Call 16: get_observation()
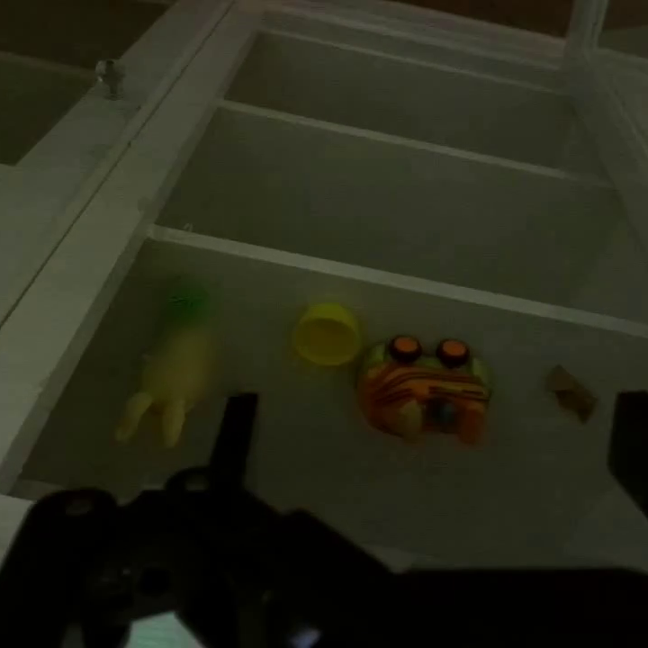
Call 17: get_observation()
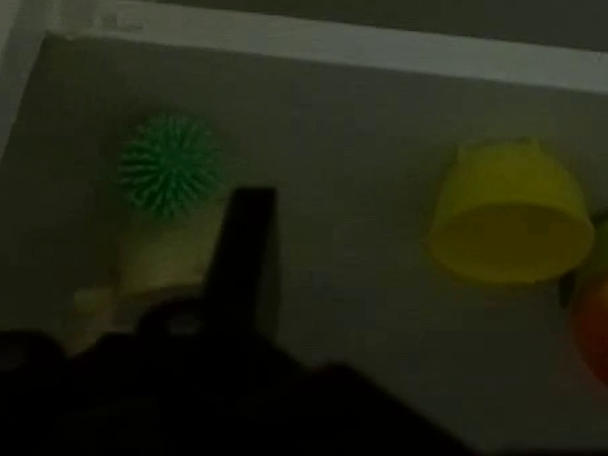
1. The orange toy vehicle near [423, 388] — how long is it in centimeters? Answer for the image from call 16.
The actual length of the orange toy vehicle near [423, 388] is close to 12.1 centimetres.
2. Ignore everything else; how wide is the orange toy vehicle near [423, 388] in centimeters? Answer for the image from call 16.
The true width of the orange toy vehicle near [423, 388] is 7.8 centimetres.
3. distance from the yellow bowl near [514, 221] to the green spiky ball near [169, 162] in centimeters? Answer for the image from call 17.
The distance of the yellow bowl near [514, 221] from the green spiky ball near [169, 162] is about 12.3 centimetres.
